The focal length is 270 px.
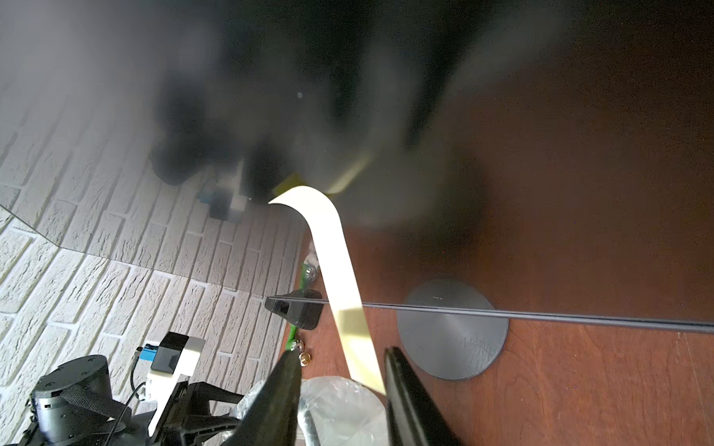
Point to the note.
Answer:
[338,267]

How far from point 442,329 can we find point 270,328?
2.015ft

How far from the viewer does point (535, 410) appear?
0.340 metres

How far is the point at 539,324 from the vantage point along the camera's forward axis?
36.8cm

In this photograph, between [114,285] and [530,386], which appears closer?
[530,386]

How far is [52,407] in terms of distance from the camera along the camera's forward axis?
0.834ft

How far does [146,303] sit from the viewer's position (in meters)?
0.652

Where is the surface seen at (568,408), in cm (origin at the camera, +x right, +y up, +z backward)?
(23.9, -19.5, -32.1)

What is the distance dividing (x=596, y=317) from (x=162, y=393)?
41.7cm

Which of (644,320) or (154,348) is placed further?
(154,348)

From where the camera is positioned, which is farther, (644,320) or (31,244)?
(31,244)

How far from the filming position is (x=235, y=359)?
0.774 metres

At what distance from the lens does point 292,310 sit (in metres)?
0.697

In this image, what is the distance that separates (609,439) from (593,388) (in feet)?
0.135

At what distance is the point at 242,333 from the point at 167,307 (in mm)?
221

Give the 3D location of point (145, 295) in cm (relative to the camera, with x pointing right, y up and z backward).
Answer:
(-53.9, -17.3, -65.4)

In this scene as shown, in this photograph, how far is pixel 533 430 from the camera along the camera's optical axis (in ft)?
1.101

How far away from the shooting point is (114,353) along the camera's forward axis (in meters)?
0.596
